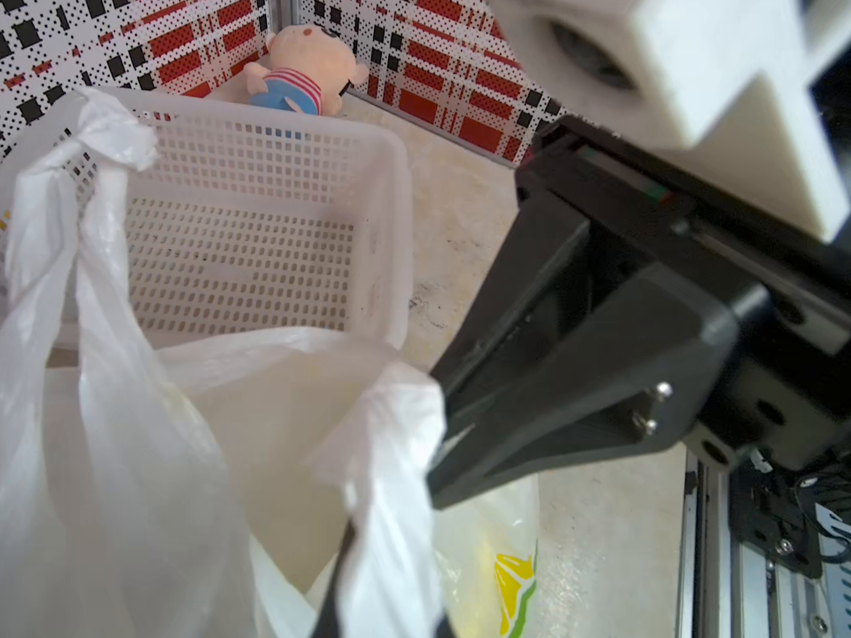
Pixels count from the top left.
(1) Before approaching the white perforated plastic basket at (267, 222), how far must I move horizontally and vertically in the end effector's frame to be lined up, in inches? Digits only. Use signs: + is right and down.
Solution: (-5.1, 3.6)
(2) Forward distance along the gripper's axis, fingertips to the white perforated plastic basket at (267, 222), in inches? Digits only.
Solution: 16.2
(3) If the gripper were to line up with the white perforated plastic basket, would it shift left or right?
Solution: left
